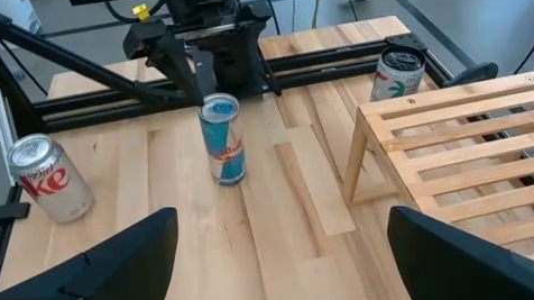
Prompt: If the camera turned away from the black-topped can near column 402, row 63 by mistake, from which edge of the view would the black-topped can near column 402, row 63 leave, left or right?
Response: right

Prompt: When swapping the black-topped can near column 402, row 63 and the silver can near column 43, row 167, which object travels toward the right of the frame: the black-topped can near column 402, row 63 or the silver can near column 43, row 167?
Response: the silver can

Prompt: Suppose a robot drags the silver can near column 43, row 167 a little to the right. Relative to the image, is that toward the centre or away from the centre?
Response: toward the centre

